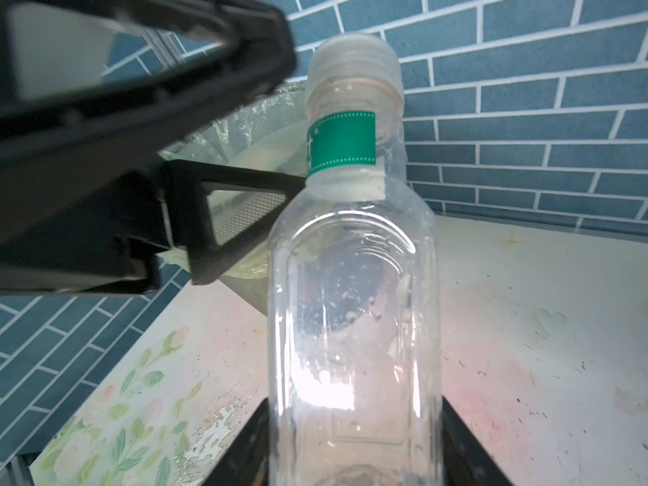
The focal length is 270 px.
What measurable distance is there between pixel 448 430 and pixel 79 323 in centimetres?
76.6

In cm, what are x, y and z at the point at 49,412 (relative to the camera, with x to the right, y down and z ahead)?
(-54.8, 31.8, 59.4)

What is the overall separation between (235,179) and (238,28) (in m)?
0.093

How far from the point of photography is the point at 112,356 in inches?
26.02

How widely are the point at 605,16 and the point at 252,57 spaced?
0.388m

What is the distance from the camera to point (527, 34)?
29.6cm

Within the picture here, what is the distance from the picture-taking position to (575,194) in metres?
0.381

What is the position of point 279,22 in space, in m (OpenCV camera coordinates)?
(-0.010, -0.050, 0.070)

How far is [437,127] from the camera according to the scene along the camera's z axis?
0.432m

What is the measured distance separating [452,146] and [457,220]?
128 mm

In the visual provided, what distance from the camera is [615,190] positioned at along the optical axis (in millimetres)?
346

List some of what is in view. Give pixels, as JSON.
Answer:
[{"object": "clear bottle", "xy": [354, 295]}]

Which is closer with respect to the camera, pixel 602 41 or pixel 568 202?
pixel 602 41

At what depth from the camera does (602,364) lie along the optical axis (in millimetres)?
284

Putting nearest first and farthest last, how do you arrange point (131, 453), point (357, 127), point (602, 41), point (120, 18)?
point (120, 18), point (357, 127), point (602, 41), point (131, 453)

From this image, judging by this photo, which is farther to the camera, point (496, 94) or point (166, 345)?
point (166, 345)

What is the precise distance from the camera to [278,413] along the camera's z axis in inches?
3.19

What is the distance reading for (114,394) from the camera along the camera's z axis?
567 millimetres
